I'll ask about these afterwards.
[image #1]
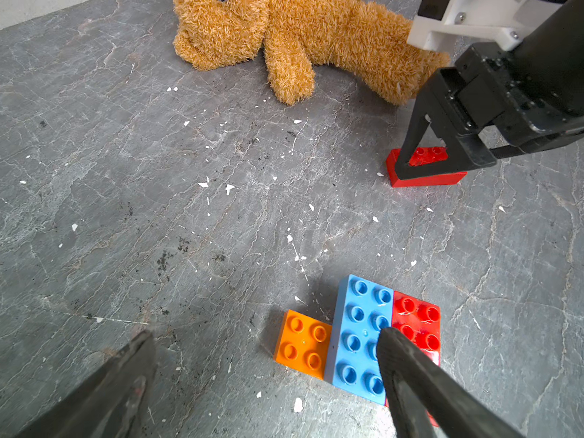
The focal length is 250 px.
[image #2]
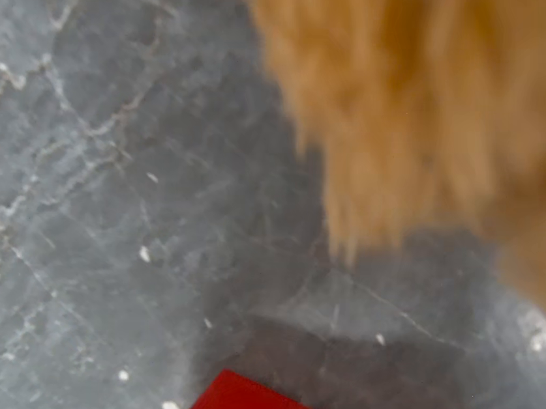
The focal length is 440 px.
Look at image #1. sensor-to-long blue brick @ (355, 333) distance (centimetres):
16.1
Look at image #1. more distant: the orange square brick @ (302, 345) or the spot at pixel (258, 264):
spot at pixel (258, 264)
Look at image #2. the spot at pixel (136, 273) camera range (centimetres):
10.2
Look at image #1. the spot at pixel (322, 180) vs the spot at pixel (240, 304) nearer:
spot at pixel (240, 304)
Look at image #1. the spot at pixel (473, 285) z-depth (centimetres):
23.5
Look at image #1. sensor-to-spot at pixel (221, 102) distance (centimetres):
27.2
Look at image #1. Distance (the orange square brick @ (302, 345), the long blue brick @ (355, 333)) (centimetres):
3.6
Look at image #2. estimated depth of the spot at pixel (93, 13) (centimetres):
9.3
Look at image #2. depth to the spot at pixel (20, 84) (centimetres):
9.9
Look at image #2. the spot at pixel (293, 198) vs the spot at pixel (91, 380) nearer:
spot at pixel (293, 198)
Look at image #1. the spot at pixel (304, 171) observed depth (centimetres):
25.4
